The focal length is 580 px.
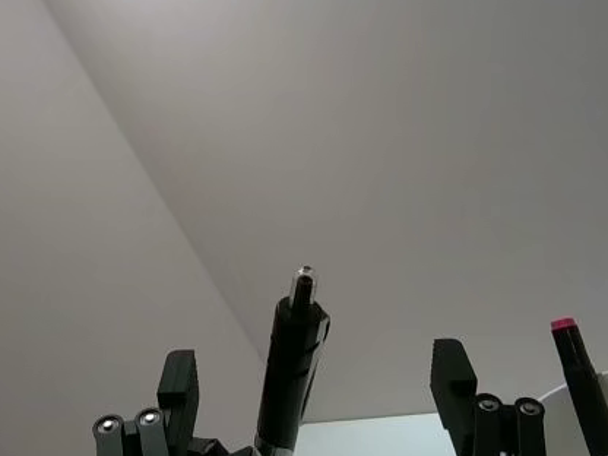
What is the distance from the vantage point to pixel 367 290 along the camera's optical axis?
70.1 cm

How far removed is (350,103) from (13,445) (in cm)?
60.5

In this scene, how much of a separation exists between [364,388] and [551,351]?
0.305 meters

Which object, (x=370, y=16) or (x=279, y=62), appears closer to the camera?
(x=370, y=16)

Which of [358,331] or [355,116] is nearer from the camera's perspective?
[355,116]

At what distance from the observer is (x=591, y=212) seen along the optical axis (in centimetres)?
46.2

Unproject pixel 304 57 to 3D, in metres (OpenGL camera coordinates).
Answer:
(0.001, 0.182, -0.604)

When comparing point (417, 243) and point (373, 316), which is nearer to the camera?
point (417, 243)

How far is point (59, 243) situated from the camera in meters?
0.847

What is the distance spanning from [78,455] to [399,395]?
440 millimetres

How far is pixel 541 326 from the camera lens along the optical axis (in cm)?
54.6

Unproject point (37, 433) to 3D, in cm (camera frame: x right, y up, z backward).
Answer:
(-35.1, -27.0, -76.7)

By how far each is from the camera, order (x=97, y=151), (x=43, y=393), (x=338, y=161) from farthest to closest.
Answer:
(x=97, y=151) > (x=43, y=393) > (x=338, y=161)

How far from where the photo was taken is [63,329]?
0.820 m

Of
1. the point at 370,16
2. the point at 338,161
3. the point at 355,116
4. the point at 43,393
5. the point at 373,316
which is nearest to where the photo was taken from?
the point at 370,16

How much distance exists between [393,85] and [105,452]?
0.458m

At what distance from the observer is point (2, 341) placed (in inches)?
30.25

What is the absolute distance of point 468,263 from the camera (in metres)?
0.575

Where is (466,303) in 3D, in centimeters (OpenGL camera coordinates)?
(16.8, -7.7, -59.9)

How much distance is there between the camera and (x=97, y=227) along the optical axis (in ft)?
2.911

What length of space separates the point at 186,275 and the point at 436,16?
61.9 cm

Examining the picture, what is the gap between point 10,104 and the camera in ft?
2.814

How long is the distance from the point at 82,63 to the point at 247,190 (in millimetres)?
419
